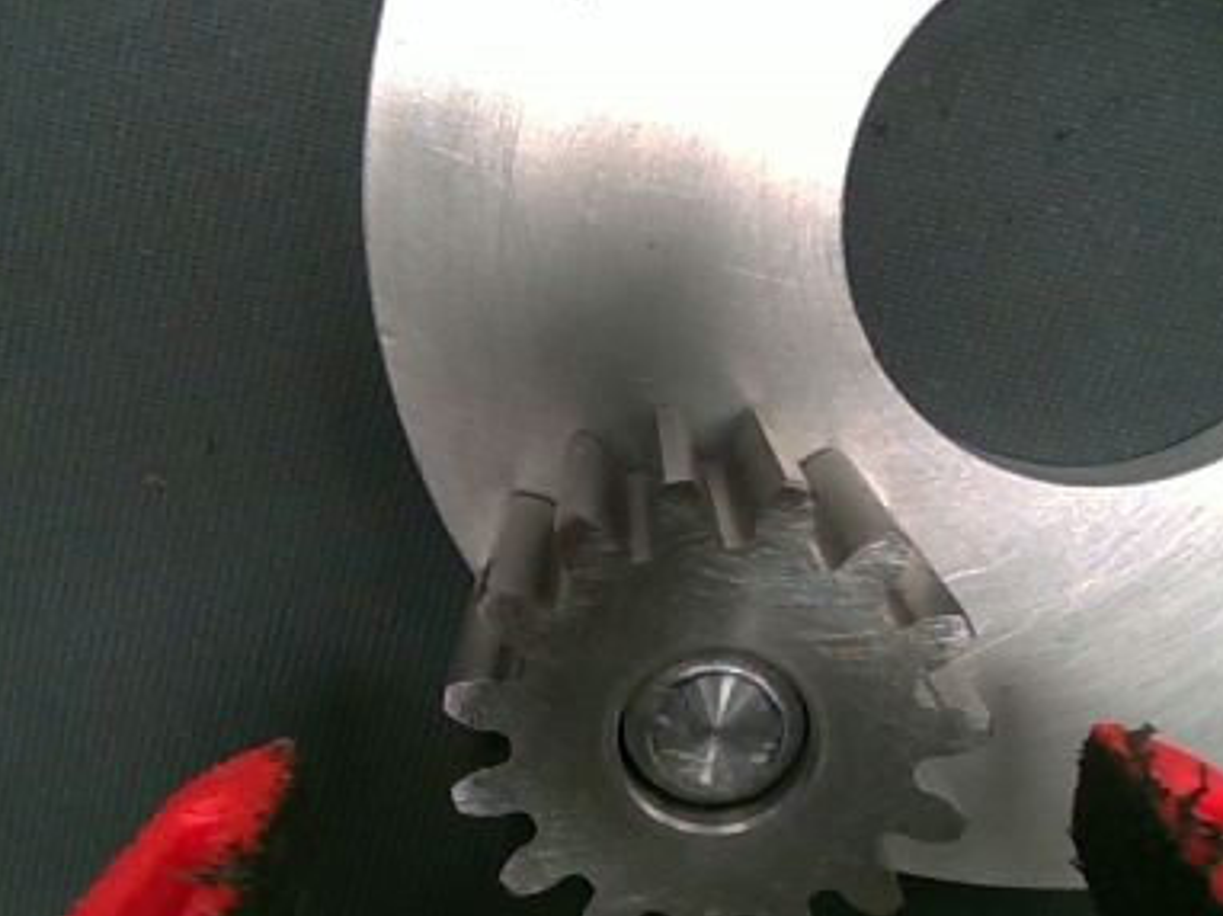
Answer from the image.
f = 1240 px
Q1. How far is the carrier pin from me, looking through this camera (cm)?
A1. approximately 10 cm

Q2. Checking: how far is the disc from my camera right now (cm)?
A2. approximately 11 cm

